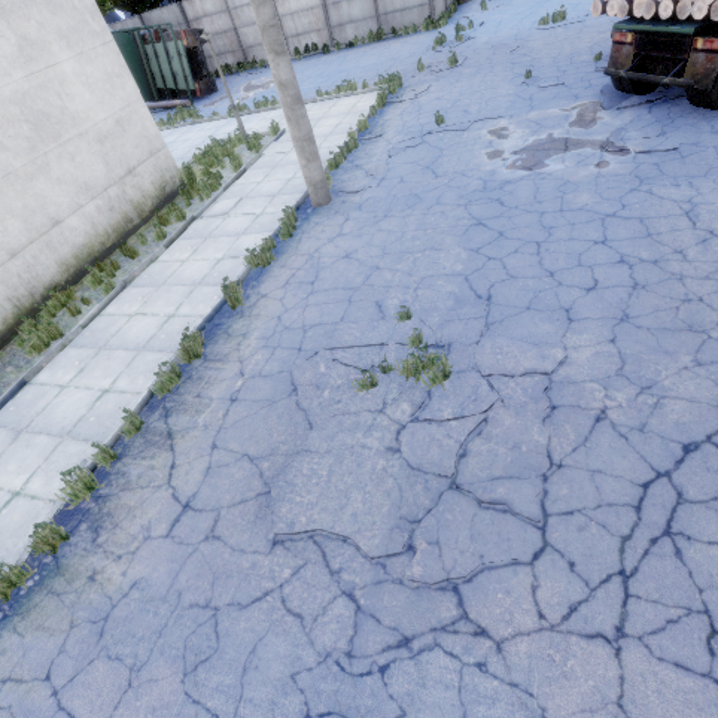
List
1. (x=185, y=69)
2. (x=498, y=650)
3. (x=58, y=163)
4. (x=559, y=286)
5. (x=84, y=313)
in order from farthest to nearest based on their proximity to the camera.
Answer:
(x=185, y=69) → (x=58, y=163) → (x=84, y=313) → (x=559, y=286) → (x=498, y=650)

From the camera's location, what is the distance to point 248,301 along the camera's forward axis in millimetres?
9065

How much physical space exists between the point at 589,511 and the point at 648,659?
1279 mm

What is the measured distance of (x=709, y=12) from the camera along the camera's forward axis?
8.84 metres

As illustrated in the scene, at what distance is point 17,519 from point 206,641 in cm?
365

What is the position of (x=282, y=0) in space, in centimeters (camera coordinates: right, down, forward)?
(-405, -1885, 2542)

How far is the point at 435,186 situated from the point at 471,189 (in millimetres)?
885

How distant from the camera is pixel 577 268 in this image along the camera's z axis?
7452 millimetres

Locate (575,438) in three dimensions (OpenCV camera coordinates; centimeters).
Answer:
(240, 89, 529)

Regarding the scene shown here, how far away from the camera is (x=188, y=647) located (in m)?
4.60

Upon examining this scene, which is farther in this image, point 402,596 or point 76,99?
point 76,99

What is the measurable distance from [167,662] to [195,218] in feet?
35.6

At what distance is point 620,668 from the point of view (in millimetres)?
3717

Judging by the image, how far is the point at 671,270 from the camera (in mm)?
6925

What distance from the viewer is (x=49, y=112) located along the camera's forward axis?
426 inches

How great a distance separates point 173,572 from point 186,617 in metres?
0.58

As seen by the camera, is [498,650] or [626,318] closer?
[498,650]

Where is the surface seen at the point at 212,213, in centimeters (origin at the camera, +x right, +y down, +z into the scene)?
(-390, -385, 1270)

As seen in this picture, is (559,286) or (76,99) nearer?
(559,286)

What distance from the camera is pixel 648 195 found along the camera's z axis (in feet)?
27.7

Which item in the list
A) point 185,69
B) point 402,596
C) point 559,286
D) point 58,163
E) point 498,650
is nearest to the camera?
point 498,650

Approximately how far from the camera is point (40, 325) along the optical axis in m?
9.52

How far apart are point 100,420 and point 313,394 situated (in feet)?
11.7
